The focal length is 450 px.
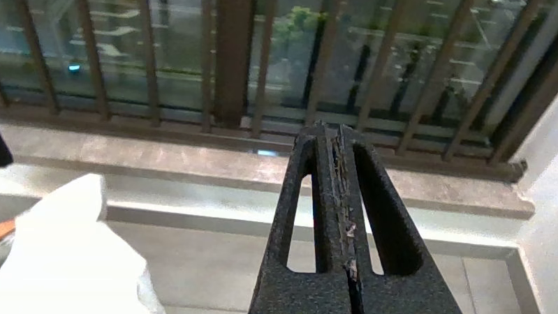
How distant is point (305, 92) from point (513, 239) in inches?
31.22

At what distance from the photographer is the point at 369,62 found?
1028 millimetres

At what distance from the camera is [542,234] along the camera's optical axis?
124.6cm

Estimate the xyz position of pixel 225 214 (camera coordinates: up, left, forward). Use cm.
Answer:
(-16.5, 15.2, 131.3)

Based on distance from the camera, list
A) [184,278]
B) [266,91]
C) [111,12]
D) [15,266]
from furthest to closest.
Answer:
[184,278] > [266,91] > [111,12] > [15,266]

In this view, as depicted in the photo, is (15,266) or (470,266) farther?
(470,266)

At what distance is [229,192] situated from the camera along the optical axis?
1260mm

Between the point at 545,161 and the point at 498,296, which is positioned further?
the point at 498,296

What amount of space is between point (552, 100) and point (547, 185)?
0.235m

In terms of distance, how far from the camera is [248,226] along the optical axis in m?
1.342

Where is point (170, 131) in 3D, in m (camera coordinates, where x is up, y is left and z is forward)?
(0.067, 0.280, 1.175)

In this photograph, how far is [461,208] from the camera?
1192 mm

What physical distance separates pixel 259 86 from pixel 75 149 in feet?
1.649

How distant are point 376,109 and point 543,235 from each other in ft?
1.999

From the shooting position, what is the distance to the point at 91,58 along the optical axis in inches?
40.98

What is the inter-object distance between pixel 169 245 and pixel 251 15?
0.715m

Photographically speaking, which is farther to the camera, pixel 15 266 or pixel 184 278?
pixel 184 278

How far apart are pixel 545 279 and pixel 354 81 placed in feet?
2.556

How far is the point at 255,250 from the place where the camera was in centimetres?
134.5

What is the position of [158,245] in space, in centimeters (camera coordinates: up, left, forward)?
(-25.6, 34.7, 132.4)

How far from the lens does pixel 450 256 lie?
138.9 cm

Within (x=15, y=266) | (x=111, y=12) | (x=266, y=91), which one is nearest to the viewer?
(x=15, y=266)

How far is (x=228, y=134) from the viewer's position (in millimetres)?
1187
